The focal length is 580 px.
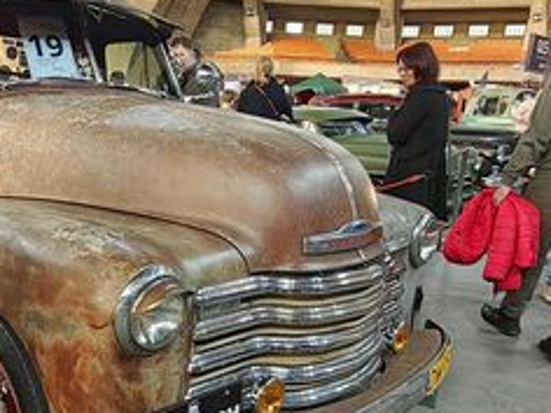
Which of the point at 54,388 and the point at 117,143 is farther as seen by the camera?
the point at 117,143

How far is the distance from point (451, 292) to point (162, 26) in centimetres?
333

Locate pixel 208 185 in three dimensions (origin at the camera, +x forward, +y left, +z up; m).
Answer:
(1.87, 0.23, 0.06)

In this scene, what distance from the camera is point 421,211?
109 inches

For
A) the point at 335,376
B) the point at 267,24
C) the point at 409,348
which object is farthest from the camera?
the point at 267,24

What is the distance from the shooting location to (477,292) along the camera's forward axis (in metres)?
5.24

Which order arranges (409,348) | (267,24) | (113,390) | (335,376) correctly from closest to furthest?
1. (113,390)
2. (335,376)
3. (409,348)
4. (267,24)

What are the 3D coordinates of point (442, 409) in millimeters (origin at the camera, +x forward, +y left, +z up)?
(3052, -827, -1059)

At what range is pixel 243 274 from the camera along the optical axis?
67.5 inches

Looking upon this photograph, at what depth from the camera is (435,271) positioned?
5868 mm

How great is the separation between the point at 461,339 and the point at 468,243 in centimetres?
92

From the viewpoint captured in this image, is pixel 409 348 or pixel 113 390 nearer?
pixel 113 390

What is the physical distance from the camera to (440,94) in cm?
413

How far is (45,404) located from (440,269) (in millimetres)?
4884

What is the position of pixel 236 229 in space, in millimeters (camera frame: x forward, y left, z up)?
(1791, 133, -81)

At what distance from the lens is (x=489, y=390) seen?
3.32 m

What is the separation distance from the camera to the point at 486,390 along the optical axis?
3.32 metres

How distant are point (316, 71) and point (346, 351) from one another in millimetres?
26738

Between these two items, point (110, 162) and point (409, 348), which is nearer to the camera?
point (110, 162)

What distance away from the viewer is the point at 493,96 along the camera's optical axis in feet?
48.1

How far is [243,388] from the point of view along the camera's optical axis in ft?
5.38

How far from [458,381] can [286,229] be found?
2061mm

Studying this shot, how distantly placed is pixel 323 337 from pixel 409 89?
271 centimetres
